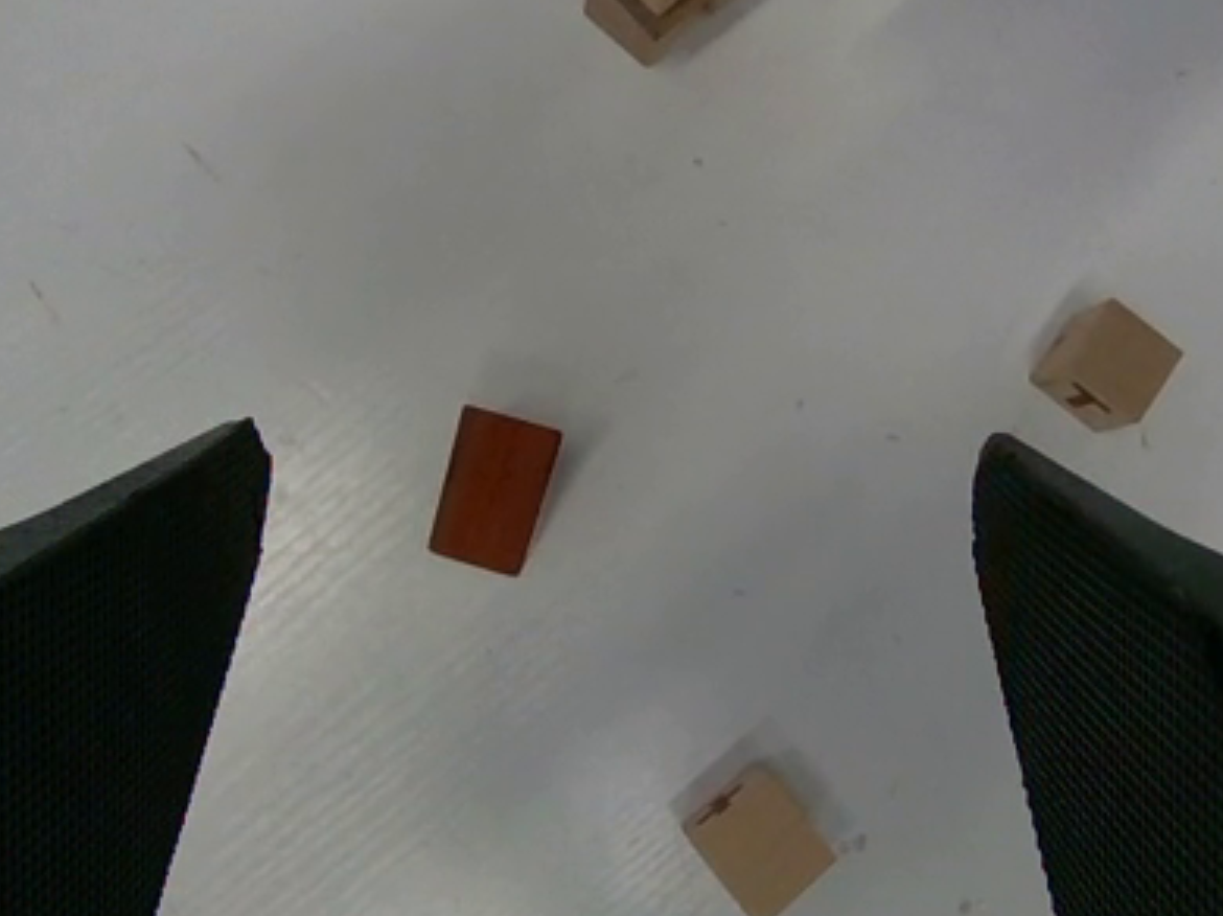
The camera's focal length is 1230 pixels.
If the camera pans steadily, which direction, left or right, makes the cube seen at x=1108, y=362 drop out of view soonest?
Left
If you removed whichever of the small dark-brown rectangular wooden block seen at x=500, y=462 or the cube seen at x=1108, y=362 is further right in the image, which would remain?
The small dark-brown rectangular wooden block
